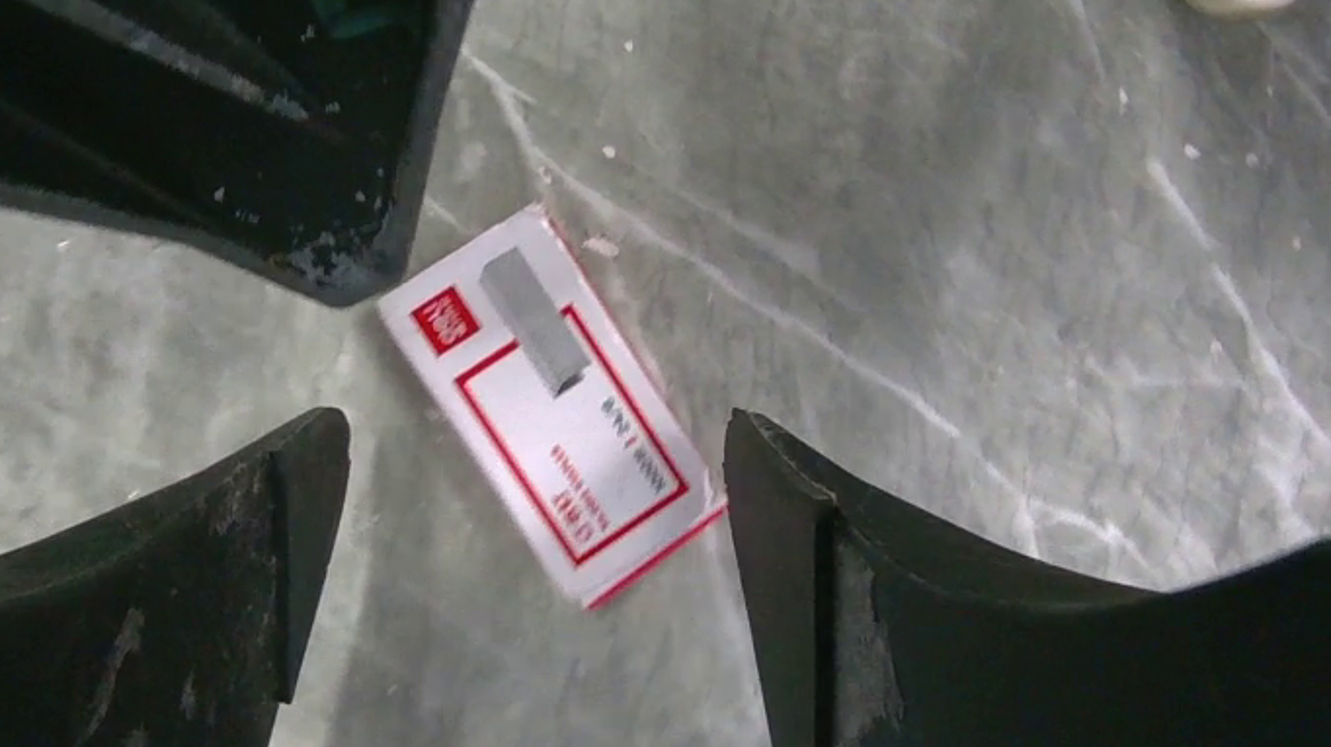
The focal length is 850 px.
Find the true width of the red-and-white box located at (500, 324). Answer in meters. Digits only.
0.036
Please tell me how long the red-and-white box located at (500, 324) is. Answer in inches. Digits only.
2.8
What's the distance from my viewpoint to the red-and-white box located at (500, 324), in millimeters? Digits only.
161
